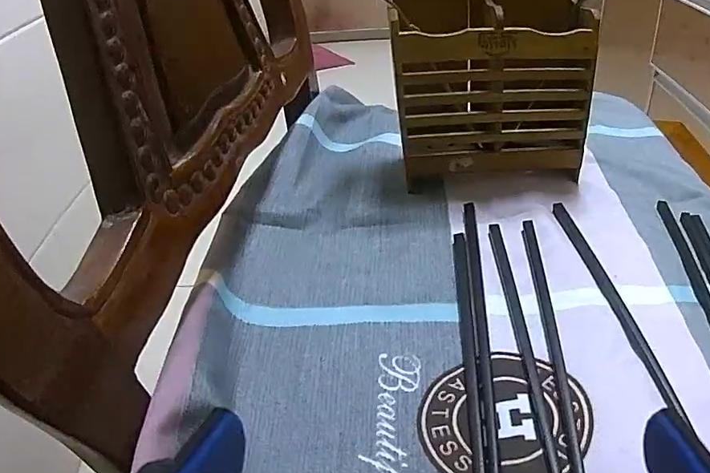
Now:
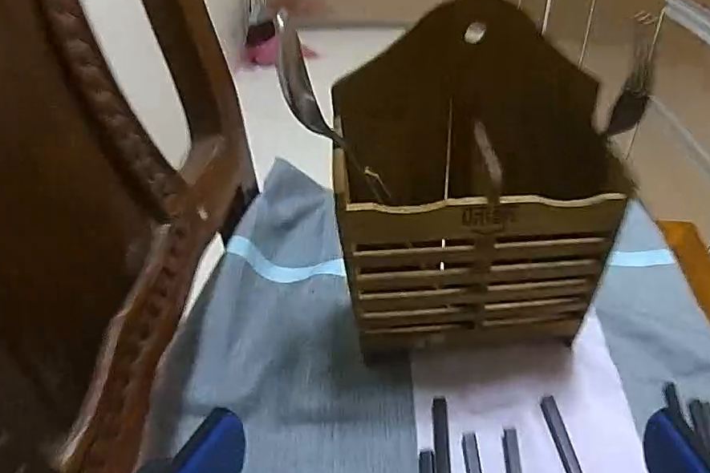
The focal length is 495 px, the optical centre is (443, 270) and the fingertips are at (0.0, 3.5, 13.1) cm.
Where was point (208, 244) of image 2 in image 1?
[281, 113]
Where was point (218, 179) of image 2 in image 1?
[293, 65]
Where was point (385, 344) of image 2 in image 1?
[424, 168]
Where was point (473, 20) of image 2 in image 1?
out of view
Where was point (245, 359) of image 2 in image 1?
[309, 190]
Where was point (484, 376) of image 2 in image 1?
[505, 193]
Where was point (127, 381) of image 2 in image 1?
[225, 151]
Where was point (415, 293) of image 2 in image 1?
[447, 113]
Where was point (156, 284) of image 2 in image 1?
[250, 105]
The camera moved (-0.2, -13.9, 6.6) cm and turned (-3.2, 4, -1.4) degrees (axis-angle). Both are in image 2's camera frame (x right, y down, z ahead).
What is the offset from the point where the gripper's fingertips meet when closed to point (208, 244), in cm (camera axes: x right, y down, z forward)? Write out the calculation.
In image 1: (281, 113)
Lens distortion: too large to triangulate
Depth ≈ 27.8 cm
Right of the camera ≈ -14.4 cm
Down from the camera ≈ -1.6 cm
From the fingertips = (right, down, depth) − fingertips = (-14.4, -1.6, 27.8) − (0.0, 3.5, 13.1) = (-14.4, -5.1, 14.7) cm
Would the fingertips close on that exact spot? no
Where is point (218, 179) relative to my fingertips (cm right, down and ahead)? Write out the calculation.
In image 1: (293, 65)
Lens distortion: too large to triangulate
Depth ≈ 29.6 cm
Right of the camera ≈ -14.7 cm
Down from the camera ≈ -5.9 cm
From the fingertips = (right, down, depth) − fingertips = (-14.7, -5.9, 29.6) − (0.0, 3.5, 13.1) = (-14.7, -9.4, 16.5) cm
Would the fingertips close on that exact spot? no
